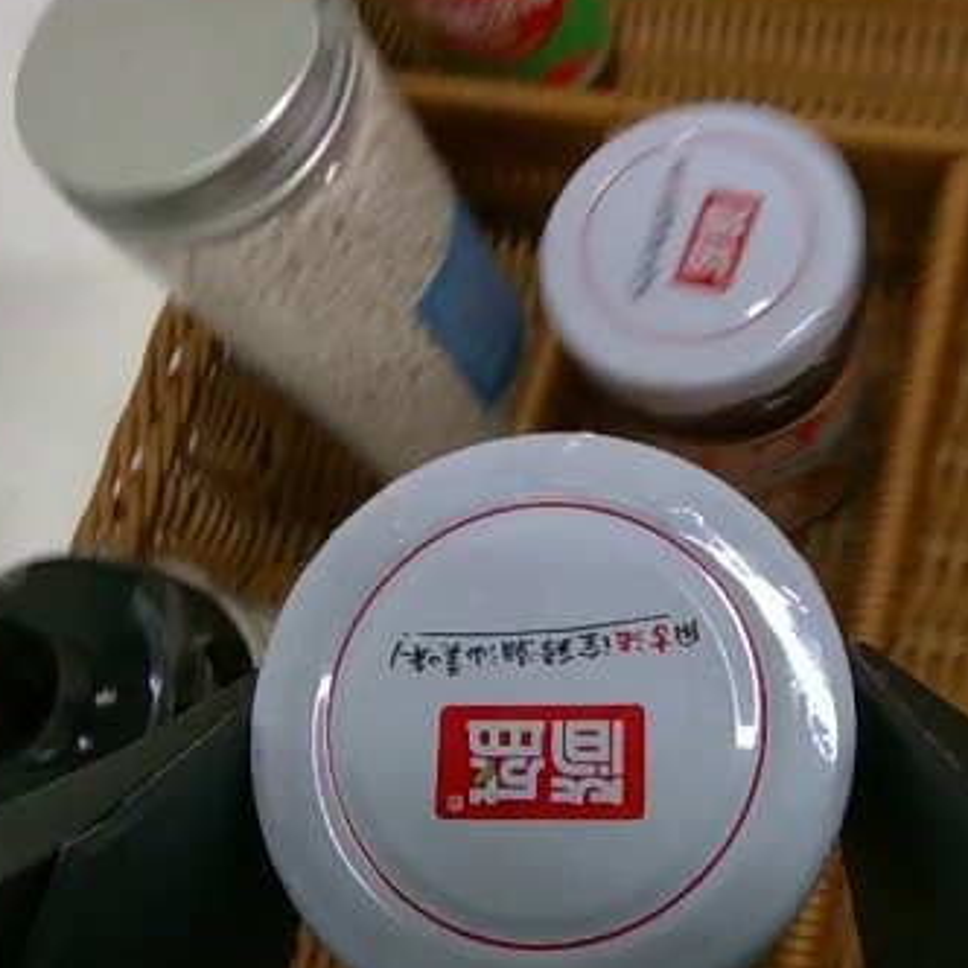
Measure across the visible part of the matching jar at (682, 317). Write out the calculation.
Real size ≈ 5.9 cm
Endpoints: (549, 317), (858, 317)
Size in pixels = 858 − 549 = 309 px
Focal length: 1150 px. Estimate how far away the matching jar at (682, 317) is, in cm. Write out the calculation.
Depth = focal length × real size / size in pixels = 1150 × 5.9 / 309 = 22.0 cm
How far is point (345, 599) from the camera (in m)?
0.115
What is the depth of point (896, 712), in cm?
11.3
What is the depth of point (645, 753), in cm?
10.4
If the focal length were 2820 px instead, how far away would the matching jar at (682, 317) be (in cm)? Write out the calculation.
Depth = focal length × real size / size in pixels = 2820 × 5.9 / 309 = 53.8 cm
